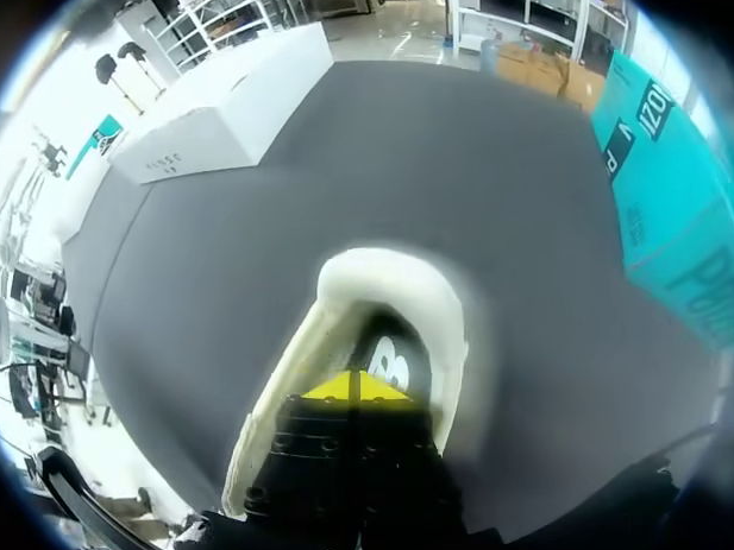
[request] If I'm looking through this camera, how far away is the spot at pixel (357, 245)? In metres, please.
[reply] 0.198
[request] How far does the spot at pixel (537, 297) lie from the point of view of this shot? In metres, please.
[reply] 0.160
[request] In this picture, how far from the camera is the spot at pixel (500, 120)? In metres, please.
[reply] 0.228
